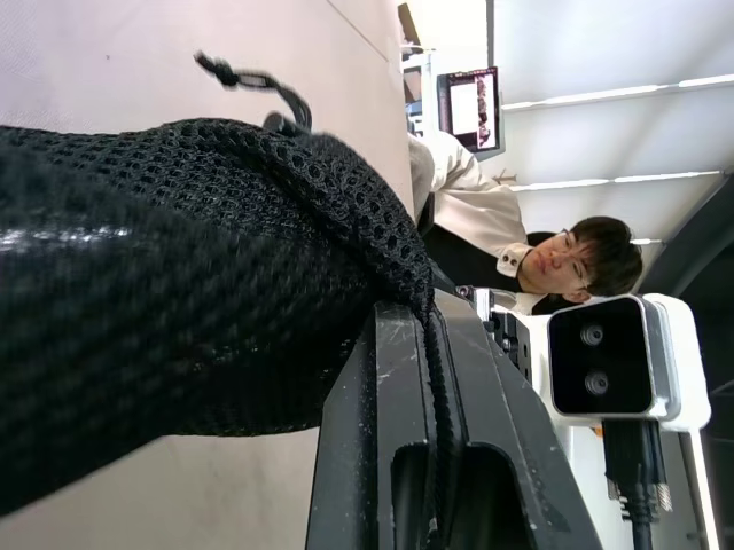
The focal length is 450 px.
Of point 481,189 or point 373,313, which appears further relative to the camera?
point 481,189

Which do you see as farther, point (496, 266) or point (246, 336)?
point (496, 266)

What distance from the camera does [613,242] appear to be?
36.93 inches

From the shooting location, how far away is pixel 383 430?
0.198ft

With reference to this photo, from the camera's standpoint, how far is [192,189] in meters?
0.083

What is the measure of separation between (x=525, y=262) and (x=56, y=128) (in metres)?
0.982

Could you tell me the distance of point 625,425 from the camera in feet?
0.532

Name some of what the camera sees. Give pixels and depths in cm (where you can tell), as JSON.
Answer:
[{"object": "person", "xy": [505, 229], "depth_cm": 106.6}, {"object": "pouch", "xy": [173, 288]}]

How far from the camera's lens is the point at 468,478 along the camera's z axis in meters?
0.061

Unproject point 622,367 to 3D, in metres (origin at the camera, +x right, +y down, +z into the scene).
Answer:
(0.093, 0.034, 0.166)

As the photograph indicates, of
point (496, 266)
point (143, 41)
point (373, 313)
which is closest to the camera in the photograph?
point (373, 313)

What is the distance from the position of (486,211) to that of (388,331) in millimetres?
1023

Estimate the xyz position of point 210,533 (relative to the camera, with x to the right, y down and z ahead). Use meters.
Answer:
(-0.060, 0.098, 0.169)

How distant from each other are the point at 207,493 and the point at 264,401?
103 millimetres

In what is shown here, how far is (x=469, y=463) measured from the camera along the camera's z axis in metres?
0.060

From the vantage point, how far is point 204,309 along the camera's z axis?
0.074 m

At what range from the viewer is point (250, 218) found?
0.083m

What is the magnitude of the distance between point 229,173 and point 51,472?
0.192ft
